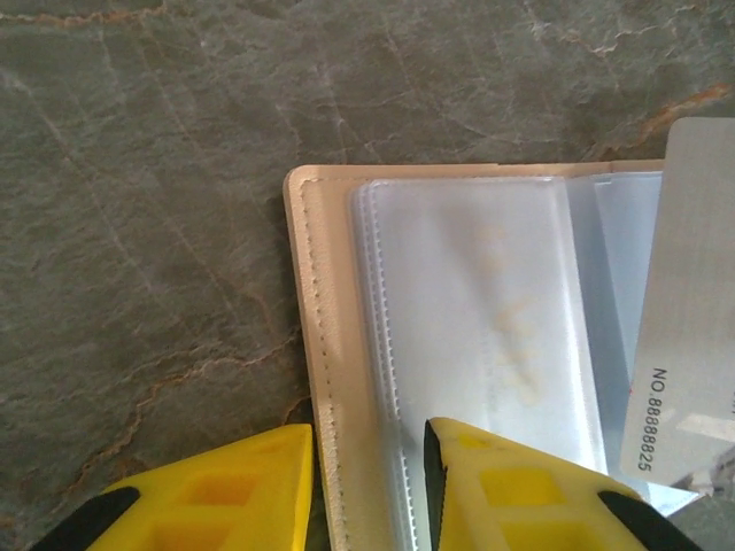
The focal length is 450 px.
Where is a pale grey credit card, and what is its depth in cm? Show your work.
Pixel: (680, 421)
Edges: (678, 121), (678, 487)
Size in the image = 487 - 121 = 366 px
Actual size: about 8.5 cm
Depth = focal length * actual size / size in the image = 450 * 8.5 / 366 = 10.5 cm
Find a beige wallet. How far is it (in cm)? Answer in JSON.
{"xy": [317, 192], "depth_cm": 9.7}
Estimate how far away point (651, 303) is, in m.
0.10
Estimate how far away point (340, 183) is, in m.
0.10
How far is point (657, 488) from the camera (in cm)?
12.7
